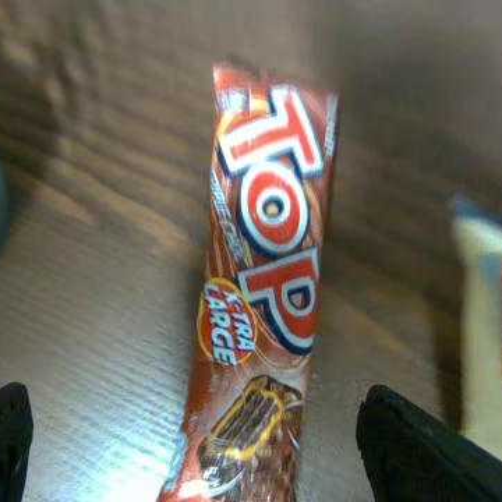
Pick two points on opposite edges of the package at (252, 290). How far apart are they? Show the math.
Real span ~ 4.0 cm
Edge pixels: (203, 284), (315, 298)
Span in pixels = sqrt((315 - 203)**2 + (298 - 284)**2) = 113 px
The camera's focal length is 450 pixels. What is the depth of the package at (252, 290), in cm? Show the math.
Depth = focal length * real span / span in pixels = 450 * 4.0 / 113 = 15.9 cm
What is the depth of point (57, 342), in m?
0.183
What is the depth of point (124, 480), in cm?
17.1
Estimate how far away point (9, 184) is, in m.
0.198
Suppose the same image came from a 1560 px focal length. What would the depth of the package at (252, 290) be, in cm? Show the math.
Depth = focal length * real span / span in pixels = 1560 * 4.0 / 113 = 55.2 cm
